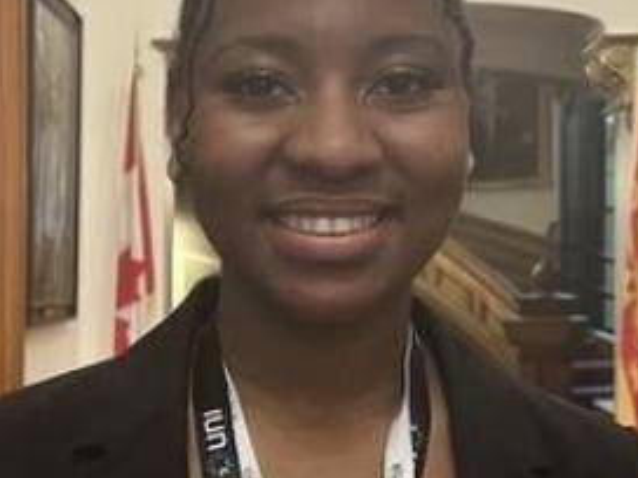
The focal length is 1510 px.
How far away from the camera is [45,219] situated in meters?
5.20

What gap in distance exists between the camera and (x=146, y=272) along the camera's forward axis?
6.21 m

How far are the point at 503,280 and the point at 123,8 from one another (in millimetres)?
3609

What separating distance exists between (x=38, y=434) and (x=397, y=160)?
0.33 m

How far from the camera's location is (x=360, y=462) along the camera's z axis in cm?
113

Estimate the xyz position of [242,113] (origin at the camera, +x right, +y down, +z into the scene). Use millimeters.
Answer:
(-53, -86, 1045)

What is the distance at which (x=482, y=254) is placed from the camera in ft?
31.9

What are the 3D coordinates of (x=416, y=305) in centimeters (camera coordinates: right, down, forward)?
(8, 6, 124)

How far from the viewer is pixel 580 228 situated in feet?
27.9

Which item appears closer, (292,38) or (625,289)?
(292,38)

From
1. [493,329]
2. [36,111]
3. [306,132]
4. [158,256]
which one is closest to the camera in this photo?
[306,132]

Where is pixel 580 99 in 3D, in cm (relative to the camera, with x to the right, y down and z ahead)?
(139, -74, 813)

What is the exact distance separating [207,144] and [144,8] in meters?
5.50

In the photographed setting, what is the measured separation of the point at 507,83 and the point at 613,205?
9.71 ft

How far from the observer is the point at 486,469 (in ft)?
3.69

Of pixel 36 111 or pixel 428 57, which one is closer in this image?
pixel 428 57

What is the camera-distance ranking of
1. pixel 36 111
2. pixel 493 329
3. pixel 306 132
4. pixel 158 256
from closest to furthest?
pixel 306 132 < pixel 36 111 < pixel 158 256 < pixel 493 329

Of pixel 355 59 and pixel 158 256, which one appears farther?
pixel 158 256

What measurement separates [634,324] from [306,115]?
18.1ft

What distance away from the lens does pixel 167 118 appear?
114cm

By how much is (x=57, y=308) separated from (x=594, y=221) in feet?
12.2

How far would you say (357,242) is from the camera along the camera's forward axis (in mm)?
1047

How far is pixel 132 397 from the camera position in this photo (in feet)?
3.69
